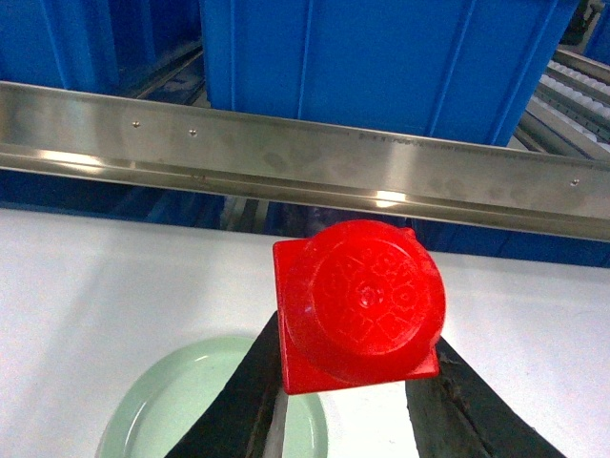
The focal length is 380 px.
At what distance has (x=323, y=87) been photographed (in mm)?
360

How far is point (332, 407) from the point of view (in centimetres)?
36.0

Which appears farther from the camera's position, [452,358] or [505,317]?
[505,317]

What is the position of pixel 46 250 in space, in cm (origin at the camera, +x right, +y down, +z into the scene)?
(-31.6, 1.4, 45.0)

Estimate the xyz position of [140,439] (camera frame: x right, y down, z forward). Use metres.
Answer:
(-0.146, 0.170, 0.321)

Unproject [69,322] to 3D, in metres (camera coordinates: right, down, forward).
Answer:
(-0.250, 0.086, 0.390)

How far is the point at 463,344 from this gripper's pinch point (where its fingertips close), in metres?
0.382

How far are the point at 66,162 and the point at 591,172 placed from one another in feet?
1.861

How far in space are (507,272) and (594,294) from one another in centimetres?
11.8

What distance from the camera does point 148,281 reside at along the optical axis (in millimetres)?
436

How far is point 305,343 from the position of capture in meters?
0.067

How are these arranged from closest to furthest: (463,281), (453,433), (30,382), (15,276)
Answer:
(453,433) < (30,382) < (15,276) < (463,281)

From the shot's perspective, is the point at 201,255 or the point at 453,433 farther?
the point at 201,255

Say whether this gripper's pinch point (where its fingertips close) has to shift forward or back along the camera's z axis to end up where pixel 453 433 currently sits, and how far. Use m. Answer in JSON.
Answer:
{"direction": "back", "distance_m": 0.032}

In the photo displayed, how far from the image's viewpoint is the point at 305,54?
0.339 meters

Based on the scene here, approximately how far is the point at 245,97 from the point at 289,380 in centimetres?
33.9

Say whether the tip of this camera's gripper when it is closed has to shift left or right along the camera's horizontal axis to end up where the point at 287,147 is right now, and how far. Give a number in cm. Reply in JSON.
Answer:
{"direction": "left", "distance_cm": 3.5}

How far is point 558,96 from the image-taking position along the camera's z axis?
33.54 inches

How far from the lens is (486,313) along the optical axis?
0.468 meters

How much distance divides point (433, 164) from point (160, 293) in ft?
1.080

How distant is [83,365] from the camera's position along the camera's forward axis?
360 millimetres

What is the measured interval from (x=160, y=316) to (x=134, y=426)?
0.113 m

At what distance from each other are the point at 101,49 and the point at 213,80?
0.109 metres

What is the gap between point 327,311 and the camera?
0.211 feet

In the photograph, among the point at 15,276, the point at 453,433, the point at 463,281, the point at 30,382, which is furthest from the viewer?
the point at 463,281

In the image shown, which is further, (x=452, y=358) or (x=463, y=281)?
(x=463, y=281)

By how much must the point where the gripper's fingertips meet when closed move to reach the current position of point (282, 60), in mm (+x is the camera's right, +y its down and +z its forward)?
(-36, -185, 245)
